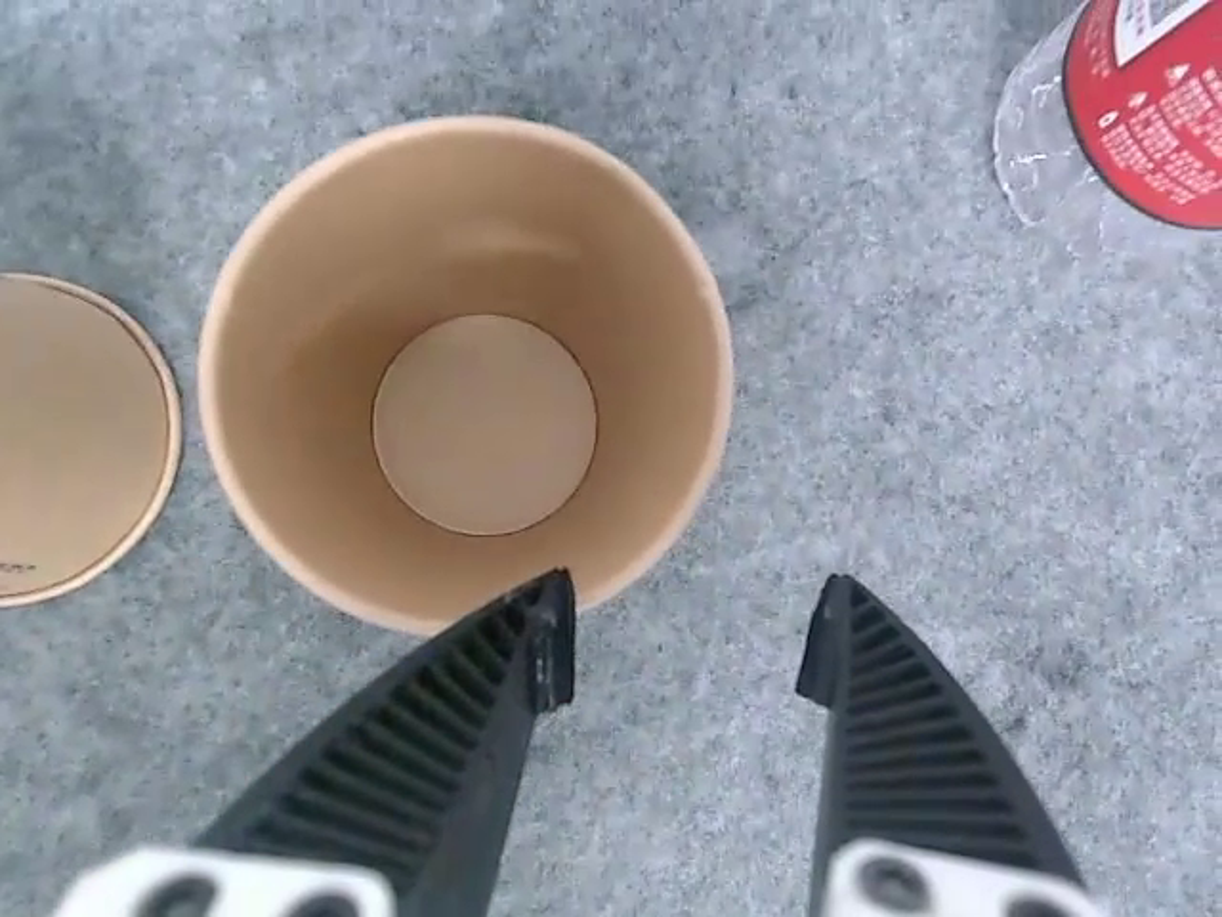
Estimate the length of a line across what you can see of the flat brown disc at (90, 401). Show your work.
Physical span ≈ 6.4 cm
Edges: (90, 291), (90, 579)
Span in pixels = 579 − 291 = 288 px
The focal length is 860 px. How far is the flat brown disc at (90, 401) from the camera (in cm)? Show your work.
Distance = focal length × physical span ÷ span in pixels = 860 × 6.4 ÷ 288 = 19.1 cm
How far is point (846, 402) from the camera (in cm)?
20.9
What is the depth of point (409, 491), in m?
0.200
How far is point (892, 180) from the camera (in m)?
0.210
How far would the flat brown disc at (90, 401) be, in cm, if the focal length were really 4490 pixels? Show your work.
Distance = focal length × physical span ÷ span in pixels = 4490 × 6.4 ÷ 288 = 99.8 cm
